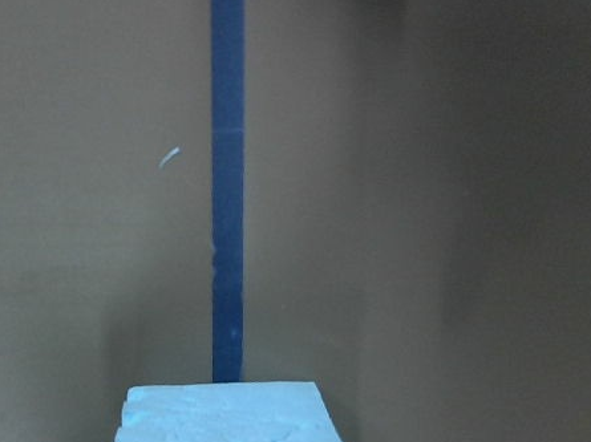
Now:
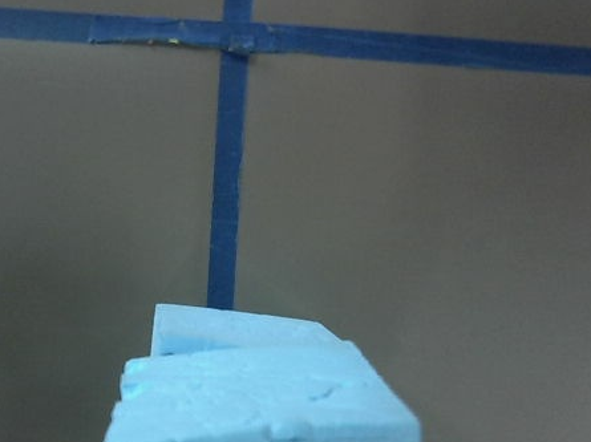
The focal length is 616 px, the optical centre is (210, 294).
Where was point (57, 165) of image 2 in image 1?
out of view
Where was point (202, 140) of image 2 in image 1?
out of view
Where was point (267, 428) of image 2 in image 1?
moved
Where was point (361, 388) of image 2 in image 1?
moved
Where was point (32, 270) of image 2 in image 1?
out of view
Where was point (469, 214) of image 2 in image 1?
out of view
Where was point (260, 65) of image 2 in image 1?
out of view
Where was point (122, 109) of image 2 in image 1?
out of view
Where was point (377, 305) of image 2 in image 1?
out of view
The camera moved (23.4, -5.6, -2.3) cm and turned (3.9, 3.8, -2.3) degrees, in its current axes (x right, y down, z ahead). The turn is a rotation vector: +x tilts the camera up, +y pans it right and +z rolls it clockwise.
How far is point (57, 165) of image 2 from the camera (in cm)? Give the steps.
Same point in image 1: out of view, so can't triangulate
Estimated depth ~ 21.7 cm
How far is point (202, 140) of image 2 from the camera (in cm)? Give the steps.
Same point in image 1: out of view, so can't triangulate
Estimated depth ~ 21.9 cm
